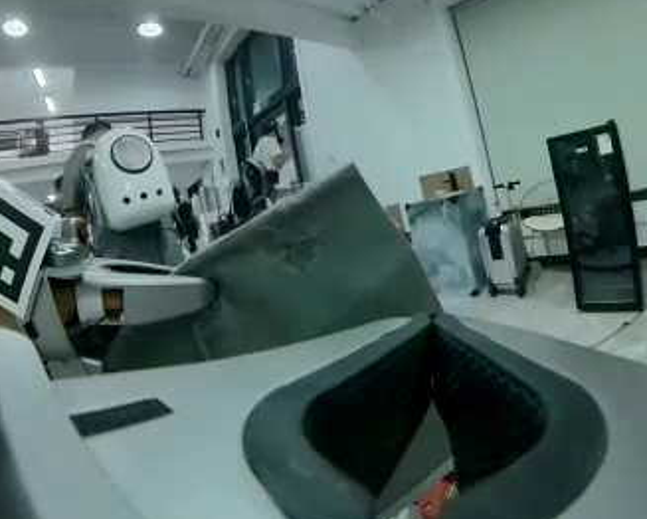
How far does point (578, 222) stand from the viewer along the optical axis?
3.903ft

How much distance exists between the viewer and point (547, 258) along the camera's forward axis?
6.725ft

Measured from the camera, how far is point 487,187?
2.33m

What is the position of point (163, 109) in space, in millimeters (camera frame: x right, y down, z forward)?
(-4023, -3183, 6607)

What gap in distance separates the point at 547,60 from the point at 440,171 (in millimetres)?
1462

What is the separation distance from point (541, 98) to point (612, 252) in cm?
154.1

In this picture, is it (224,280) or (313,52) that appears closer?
(224,280)

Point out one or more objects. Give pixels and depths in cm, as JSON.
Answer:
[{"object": "black rack", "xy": [598, 214], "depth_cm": 108.5}, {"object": "bag", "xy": [289, 256], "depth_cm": 26.9}]

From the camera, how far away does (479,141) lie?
7.489 ft

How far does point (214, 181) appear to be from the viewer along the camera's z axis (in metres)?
7.43

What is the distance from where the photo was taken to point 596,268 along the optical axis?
47.12 inches

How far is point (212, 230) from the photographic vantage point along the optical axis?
731.2cm

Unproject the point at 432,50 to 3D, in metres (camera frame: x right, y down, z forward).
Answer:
(0.921, -1.958, 2.205)

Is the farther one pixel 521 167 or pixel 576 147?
pixel 521 167

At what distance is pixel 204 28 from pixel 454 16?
5.76 m

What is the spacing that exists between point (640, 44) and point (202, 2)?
139.62 inches

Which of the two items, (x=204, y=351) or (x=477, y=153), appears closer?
(x=204, y=351)

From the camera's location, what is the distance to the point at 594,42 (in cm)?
119.5
